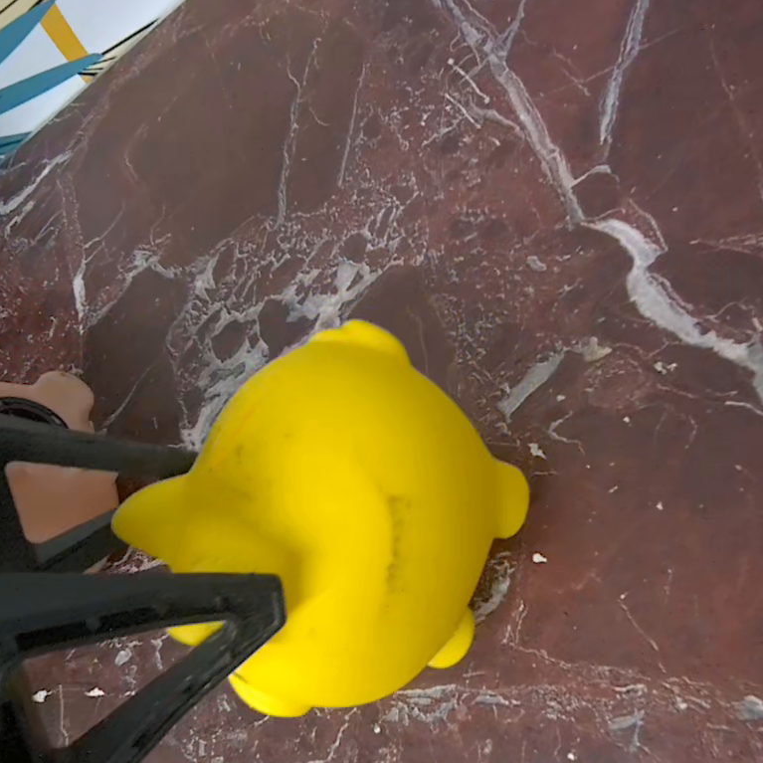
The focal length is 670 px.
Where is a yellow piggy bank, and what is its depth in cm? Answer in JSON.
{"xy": [348, 490], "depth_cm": 19.5}
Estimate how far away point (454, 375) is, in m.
0.297
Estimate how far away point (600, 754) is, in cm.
23.9
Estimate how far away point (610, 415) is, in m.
0.260
